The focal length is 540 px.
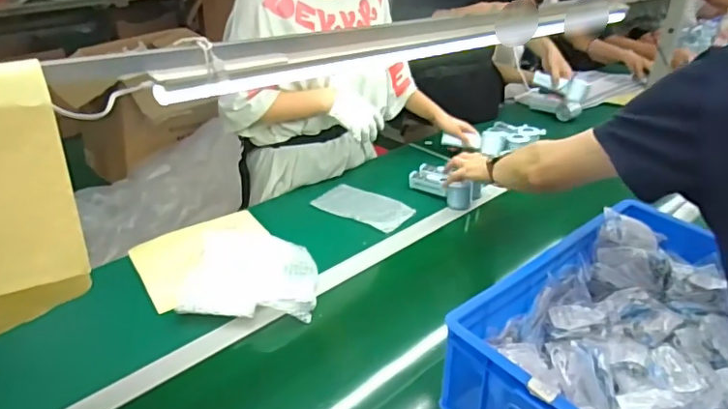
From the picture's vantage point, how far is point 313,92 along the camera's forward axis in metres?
1.12

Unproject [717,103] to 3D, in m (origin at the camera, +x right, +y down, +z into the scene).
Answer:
(0.352, -0.100, 0.540)

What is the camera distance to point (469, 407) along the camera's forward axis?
691 millimetres

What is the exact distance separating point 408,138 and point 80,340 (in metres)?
1.11

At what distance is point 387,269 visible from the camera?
4.221 feet

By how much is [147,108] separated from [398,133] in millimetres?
821

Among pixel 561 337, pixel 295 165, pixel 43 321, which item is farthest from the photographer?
pixel 295 165

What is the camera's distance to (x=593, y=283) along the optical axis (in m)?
0.82

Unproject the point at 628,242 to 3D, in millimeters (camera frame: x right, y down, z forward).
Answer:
(407, 58, 833)

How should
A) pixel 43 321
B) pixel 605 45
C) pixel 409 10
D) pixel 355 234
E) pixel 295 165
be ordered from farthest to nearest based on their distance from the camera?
pixel 605 45 → pixel 409 10 → pixel 295 165 → pixel 355 234 → pixel 43 321

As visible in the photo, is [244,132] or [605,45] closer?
[244,132]

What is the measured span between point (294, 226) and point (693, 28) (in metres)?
2.15

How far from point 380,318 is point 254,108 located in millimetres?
577

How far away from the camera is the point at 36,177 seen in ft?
1.72

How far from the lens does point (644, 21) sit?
7.717 ft

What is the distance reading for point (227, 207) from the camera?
1.53 metres

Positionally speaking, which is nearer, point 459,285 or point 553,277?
point 553,277

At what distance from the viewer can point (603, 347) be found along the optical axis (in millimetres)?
715

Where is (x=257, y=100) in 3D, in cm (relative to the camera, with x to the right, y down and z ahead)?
(-21.4, -21.2, 109.5)

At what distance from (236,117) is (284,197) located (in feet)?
0.72

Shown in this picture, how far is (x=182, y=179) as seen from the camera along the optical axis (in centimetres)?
149.6

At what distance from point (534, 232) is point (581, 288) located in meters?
0.40

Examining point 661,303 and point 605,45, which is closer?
point 661,303
